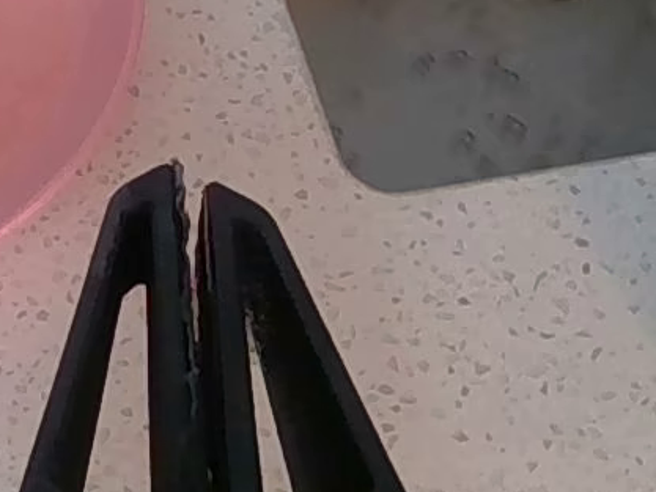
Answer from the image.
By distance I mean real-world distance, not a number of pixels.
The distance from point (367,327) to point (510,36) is 350 mm.
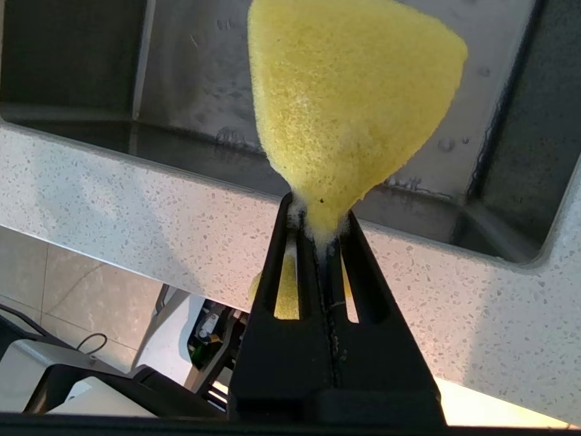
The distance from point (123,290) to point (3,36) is 1234 mm.
